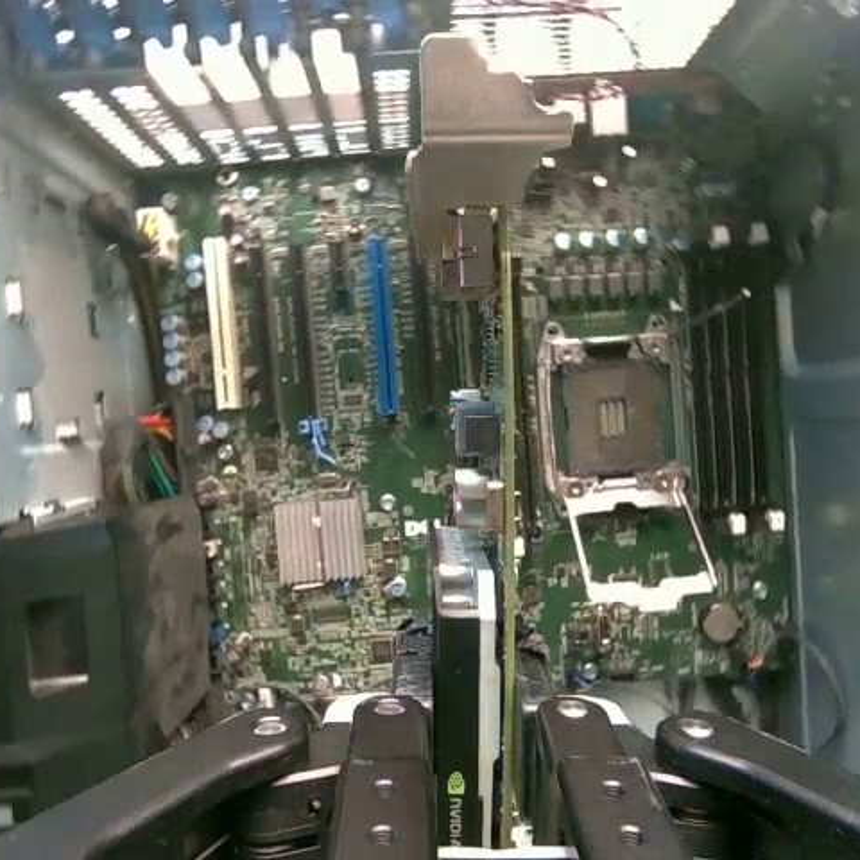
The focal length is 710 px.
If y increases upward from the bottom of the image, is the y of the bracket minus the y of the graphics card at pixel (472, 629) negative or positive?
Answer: positive
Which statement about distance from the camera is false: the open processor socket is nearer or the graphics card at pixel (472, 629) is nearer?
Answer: the open processor socket is nearer
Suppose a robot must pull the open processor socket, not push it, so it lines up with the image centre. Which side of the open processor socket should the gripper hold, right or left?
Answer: left
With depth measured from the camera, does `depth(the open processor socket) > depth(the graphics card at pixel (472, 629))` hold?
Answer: yes
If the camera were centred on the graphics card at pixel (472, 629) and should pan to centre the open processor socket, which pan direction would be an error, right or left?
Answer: left
